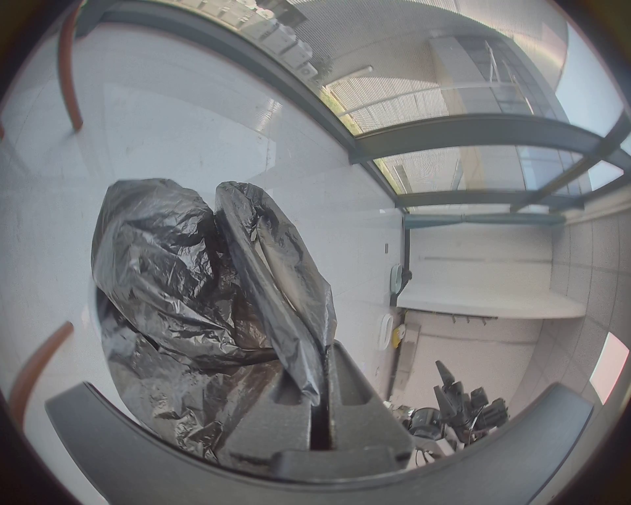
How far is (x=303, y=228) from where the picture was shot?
2.510 ft

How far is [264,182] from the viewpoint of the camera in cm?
58.5
